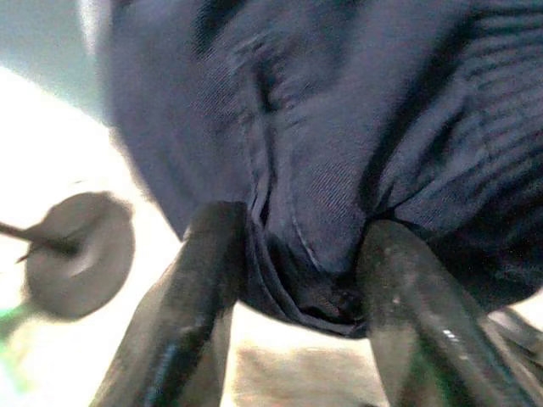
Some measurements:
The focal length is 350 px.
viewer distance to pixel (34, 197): 0.883 metres
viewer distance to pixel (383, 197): 0.088 metres
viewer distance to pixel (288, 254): 0.091 metres
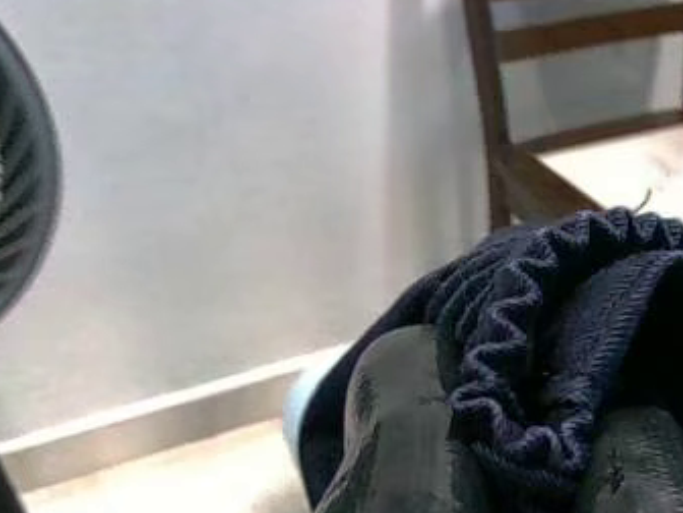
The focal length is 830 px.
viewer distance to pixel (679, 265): 0.077 metres
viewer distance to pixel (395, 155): 1.164 metres
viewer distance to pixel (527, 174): 0.994 metres
